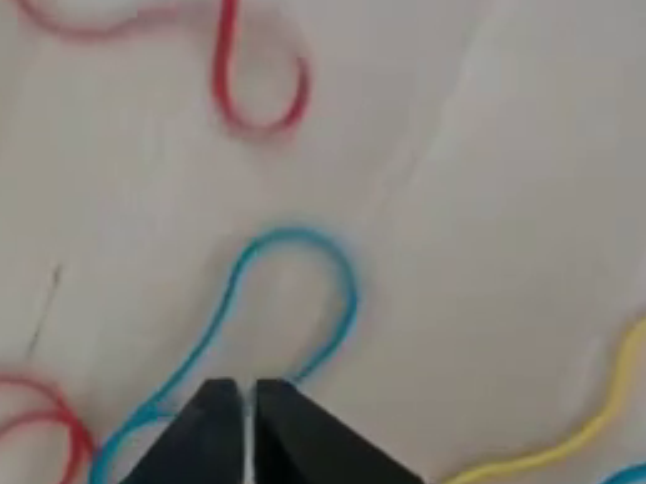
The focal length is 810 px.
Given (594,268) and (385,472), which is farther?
(594,268)

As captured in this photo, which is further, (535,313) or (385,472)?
(535,313)

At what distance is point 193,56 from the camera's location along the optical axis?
18.8 cm

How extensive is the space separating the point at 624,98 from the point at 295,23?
0.245 ft

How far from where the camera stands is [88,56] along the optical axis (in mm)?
185

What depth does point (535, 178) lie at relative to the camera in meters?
0.194

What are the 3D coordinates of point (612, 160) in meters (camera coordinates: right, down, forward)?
(0.062, -0.018, 0.197)

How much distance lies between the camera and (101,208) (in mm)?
181

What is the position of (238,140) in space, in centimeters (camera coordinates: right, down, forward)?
(-2.0, -2.3, 18.7)

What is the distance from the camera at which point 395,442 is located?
0.183 meters

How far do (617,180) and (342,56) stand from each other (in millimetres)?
66

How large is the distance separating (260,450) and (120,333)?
0.095 meters

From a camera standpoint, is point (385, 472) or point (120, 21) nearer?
point (385, 472)

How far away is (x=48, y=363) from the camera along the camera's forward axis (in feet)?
0.574

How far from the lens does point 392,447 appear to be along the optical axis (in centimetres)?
18.3

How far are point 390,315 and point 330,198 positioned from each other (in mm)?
29

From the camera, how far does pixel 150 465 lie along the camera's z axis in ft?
0.248
